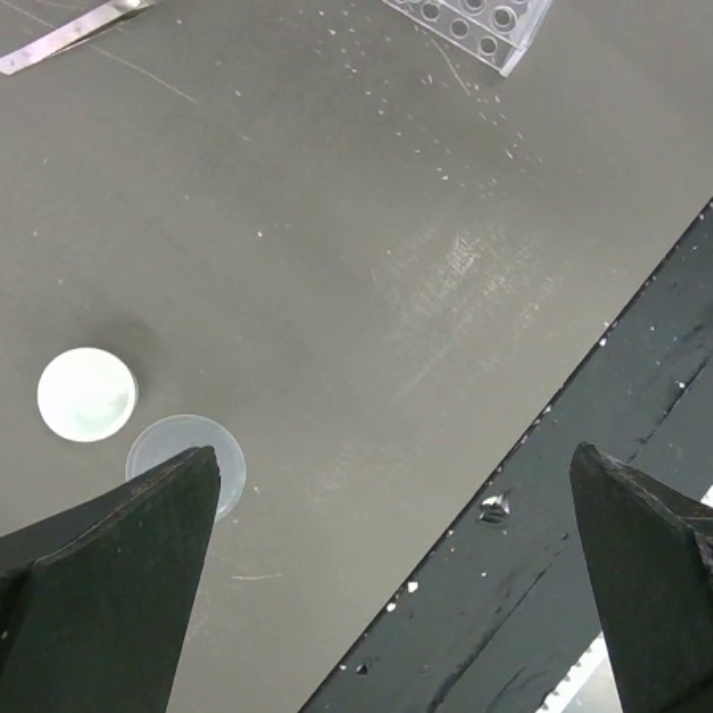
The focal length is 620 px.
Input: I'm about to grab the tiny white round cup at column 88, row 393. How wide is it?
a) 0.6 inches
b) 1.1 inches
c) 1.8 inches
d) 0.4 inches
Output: c)
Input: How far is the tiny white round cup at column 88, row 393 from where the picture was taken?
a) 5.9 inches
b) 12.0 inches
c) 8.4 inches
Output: b)
